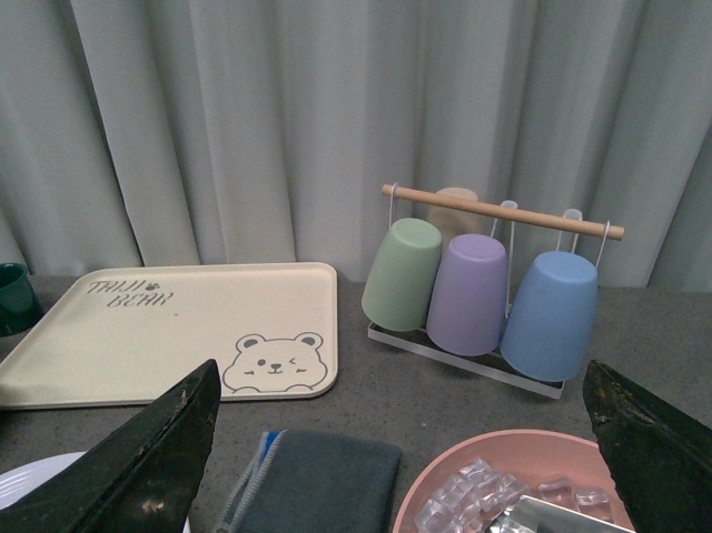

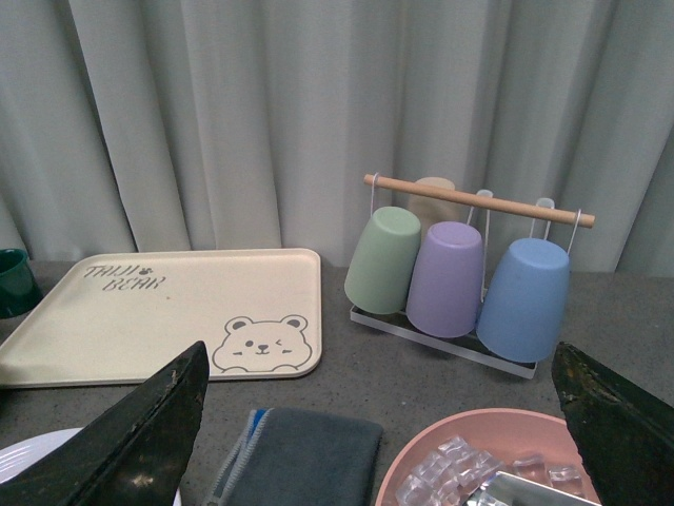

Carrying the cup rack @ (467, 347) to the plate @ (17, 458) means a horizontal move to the left in the frame.
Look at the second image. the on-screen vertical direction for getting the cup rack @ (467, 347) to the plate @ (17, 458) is down
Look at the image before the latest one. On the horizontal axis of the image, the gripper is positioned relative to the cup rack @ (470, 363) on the left.
